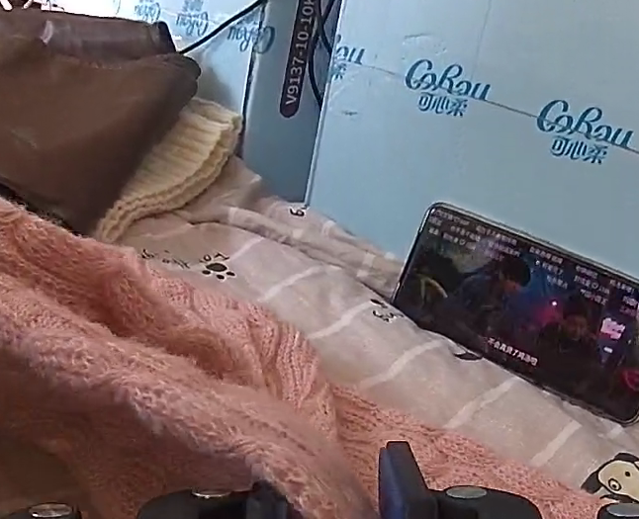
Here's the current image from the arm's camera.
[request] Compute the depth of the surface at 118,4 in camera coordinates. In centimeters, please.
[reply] approx. 68.5 cm
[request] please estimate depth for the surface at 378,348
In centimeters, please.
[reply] approx. 37.4 cm
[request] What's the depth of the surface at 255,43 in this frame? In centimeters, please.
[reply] approx. 52.2 cm
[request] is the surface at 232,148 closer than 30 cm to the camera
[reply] no
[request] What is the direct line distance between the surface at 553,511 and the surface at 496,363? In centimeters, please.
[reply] approx. 15.2 cm
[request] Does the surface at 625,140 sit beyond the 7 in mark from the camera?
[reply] yes
